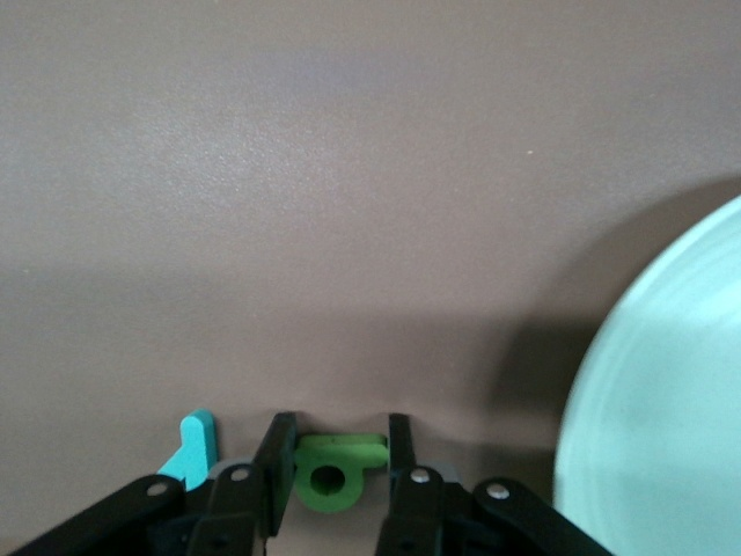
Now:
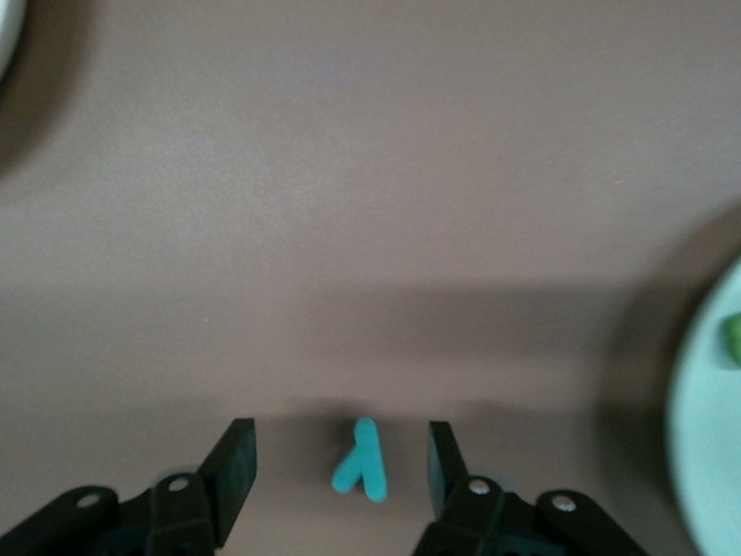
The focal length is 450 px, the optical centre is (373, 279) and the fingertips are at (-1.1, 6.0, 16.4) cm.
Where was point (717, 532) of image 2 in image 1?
out of view
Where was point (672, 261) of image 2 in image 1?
[567, 275]
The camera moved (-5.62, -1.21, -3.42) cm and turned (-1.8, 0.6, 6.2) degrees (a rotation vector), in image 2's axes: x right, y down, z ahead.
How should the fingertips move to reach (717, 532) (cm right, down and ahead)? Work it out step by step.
Match in image 1: out of view, so can't triangulate
Depth ≈ 17.9 cm
Right of the camera = (x - centre x) × depth / focal length = (717 - 373) × 17.9 / 450 = 13.7 cm
Down from the camera = (y - centre y) × depth / focal length = (532 - 279) × 17.9 / 450 = 10.1 cm
From the fingertips = (right, down, depth) - fingertips = (13.7, 10.1, 17.9) - (-1.1, 6.0, 16.4) = (14.8, 4.1, 1.5) cm
Would the fingertips close on that exact spot? no
